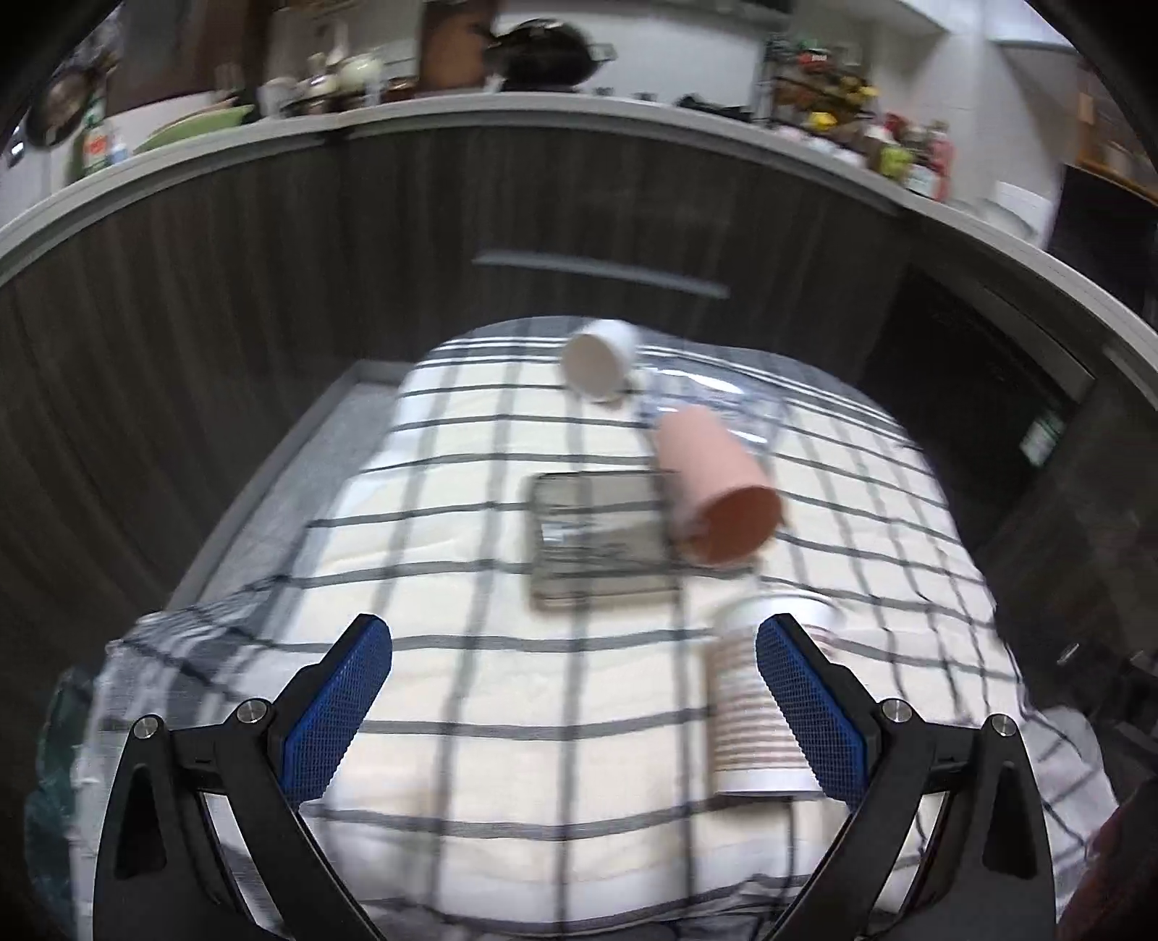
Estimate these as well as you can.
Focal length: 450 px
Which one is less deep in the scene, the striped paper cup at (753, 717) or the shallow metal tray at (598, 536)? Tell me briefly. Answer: The striped paper cup is closest.
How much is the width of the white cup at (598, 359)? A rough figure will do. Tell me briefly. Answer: My estimate is 7 cm.
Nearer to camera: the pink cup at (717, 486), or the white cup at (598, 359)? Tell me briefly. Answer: It looks like the pink cup is nearer.
